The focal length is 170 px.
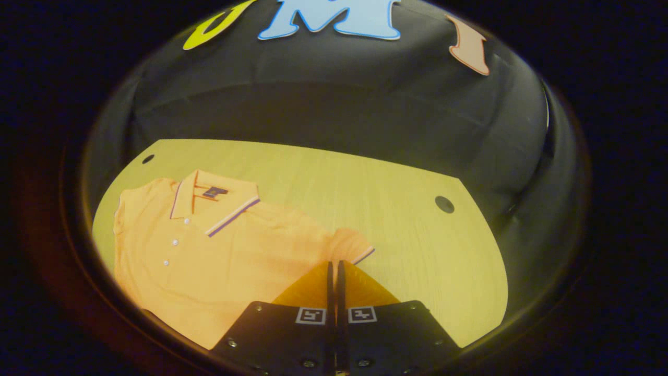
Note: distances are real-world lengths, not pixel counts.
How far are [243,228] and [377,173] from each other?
27.9cm

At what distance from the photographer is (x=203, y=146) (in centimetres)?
33.7

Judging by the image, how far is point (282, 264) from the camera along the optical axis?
0.565ft

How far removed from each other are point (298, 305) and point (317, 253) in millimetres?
116

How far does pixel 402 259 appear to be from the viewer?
0.642 ft

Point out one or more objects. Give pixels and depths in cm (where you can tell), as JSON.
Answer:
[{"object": "bench", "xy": [396, 209], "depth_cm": 26.8}, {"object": "shirt", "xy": [209, 261], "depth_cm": 14.7}, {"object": "sleeve", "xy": [349, 246]}]

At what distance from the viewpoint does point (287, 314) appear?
60 mm

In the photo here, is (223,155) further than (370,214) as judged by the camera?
Yes

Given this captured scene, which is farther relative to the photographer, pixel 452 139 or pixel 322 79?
pixel 452 139

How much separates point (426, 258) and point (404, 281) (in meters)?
0.056

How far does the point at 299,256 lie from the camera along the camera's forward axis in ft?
0.604

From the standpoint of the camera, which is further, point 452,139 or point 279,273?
point 452,139

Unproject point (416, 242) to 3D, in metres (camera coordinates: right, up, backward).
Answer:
(0.124, -0.085, -0.220)

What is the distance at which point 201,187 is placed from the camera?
22.5 centimetres

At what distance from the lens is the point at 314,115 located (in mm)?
360

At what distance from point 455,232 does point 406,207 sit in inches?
4.59

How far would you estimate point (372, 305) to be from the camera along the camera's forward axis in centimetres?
7.5

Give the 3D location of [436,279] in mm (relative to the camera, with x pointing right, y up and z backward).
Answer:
(144, -139, -172)
